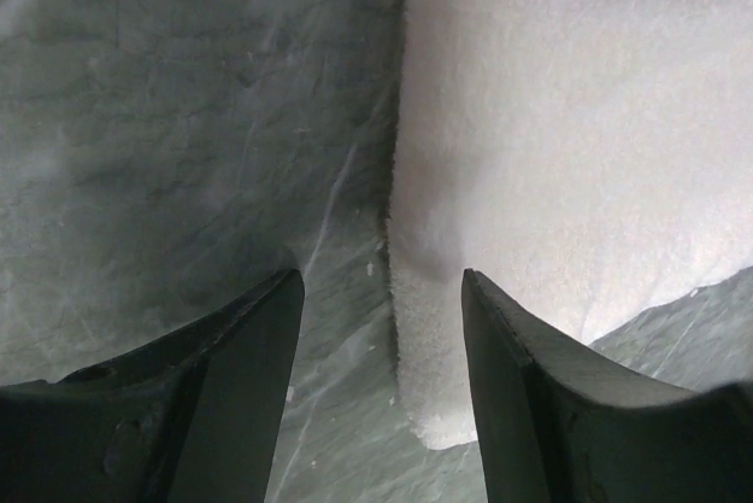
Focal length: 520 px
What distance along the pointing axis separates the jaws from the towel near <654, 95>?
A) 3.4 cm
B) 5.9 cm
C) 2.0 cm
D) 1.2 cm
B
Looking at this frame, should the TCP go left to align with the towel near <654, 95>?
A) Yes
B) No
B
